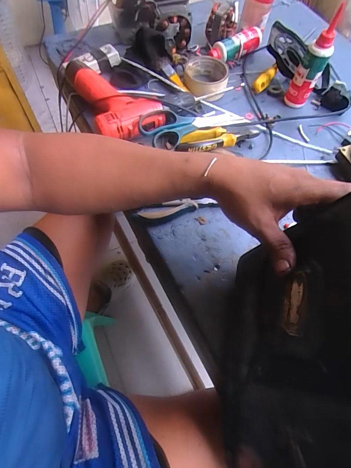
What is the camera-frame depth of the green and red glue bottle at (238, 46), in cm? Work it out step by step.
Edges: (209, 55), (261, 31)
True size across the view ≈ 11.9 cm
Size in the image = sqrt((261 - 209)^2 + (55 - 31)^2) = 57 px
Focal length ≈ 280 px
Depth = focal length * true size / size in the image = 280 * 11.9 / 57 = 58.5 cm
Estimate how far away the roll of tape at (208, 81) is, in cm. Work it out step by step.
Edges: (183, 76), (228, 76)
True size across the view ≈ 8.8 cm
Size in the image = 228 - 183 = 45 px
Depth = focal length * true size / size in the image = 280 * 8.8 / 45 = 54.8 cm
